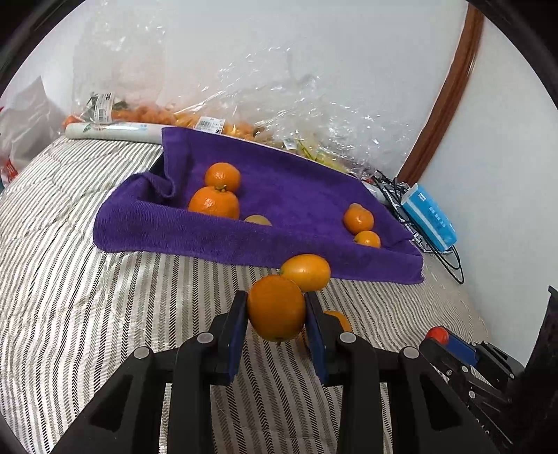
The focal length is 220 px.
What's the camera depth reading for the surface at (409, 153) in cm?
59.8

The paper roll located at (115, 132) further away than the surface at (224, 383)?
Yep

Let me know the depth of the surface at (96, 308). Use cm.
10.1

